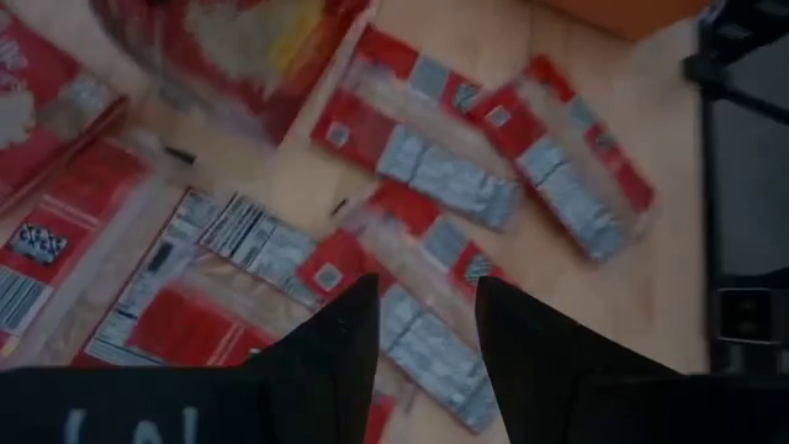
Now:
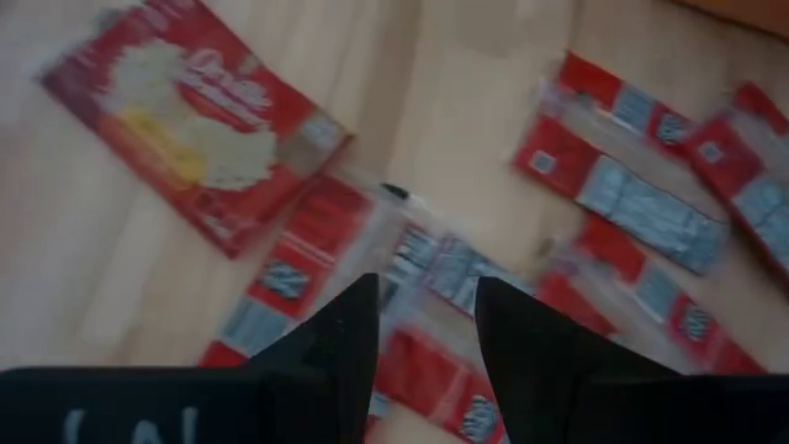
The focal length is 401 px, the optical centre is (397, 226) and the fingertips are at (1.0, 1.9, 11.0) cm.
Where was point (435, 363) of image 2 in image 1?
[208, 320]
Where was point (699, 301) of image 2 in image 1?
[489, 252]
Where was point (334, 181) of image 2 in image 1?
[107, 145]
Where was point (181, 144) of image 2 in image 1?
out of view
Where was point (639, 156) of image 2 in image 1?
[434, 124]
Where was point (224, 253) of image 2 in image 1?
out of view
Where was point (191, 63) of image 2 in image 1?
out of view
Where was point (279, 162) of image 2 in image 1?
[37, 124]
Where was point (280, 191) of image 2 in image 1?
[38, 155]
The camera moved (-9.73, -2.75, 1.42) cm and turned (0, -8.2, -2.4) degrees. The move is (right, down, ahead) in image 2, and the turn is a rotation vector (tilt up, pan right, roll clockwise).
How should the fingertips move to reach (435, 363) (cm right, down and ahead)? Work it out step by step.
Same point in image 1: (208, 320)
Lens distortion: small
Without the rotation = (208, 320) rotated by (0, 8.2, 2.4) degrees = (271, 308)
Shift in x = 271 - 435 = -164 px
Pixels from centre = 271 - 397 = -126 px
Depth = (focal length * move right - pixels from centre * move ahead) / shift = (401 * (-9.73) - (-126) * 1.42) / (-164) = (-3901.73 - (-178.92)) / (-164) = -3722.81 / (-164) = 22.7 cm
Right of the camera = (x - centre x) * depth / focal length = (435 - 397) * 22.7 / 401 = 2.2 cm
Down from the camera = (y - centre y) * depth / focal length = (363 - 226) * 22.7 / 401 = 7.8 cm
From the fingertips = (right, down, depth) - fingertips = (2.2, 7.8, 22.7) - (1.0, 1.9, 11.0) = (1.2, 5.9, 11.7) cm
If I closed now, would that point be between the fingertips? no
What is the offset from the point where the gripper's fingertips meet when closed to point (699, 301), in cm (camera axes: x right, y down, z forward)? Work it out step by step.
Same point in image 1: (489, 252)
Lens distortion: small
Without the rotation = (489, 252) rotated by (0, 8.2, 2.4) degrees = (551, 258)
Shift in x = 551 - 699 = -148 px
Pixels from centre = 551 - 397 = 154 px
Depth = (focal length * move right - pixels from centre * move ahead) / shift = (401 * (-9.73) - 154 * 1.42) / (-148) = (-3901.73 - 218.68) / (-148) = -4120.41 / (-148) = 27.8 cm
Right of the camera ~ 21.3 cm
Down from the camera ~ 5.3 cm
From the fingertips = (right, down, depth) - fingertips = (21.3, 5.3, 27.8) - (1.0, 1.9, 11.0) = (20.3, 3.4, 16.8) cm
If I closed now, would that point be between the fingertips? no
